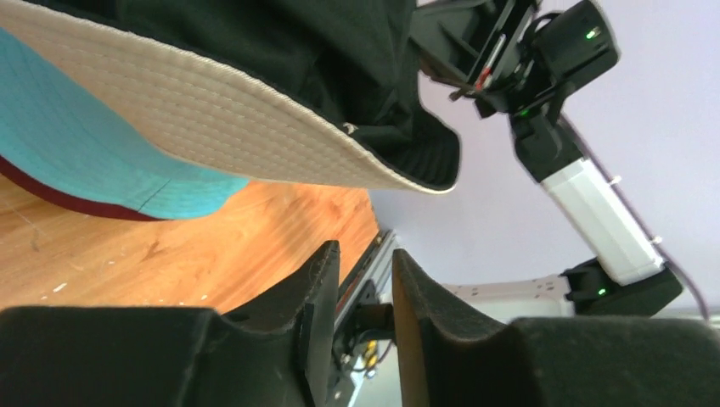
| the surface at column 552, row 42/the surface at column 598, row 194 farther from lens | the surface at column 598, row 194 |
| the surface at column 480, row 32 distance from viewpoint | 30 cm |
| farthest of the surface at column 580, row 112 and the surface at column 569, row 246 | the surface at column 569, row 246 |
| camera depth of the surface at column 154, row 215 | 24 cm |
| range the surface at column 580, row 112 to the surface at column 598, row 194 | 37 cm |
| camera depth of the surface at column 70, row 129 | 18 cm |
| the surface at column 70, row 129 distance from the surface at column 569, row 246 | 87 cm |
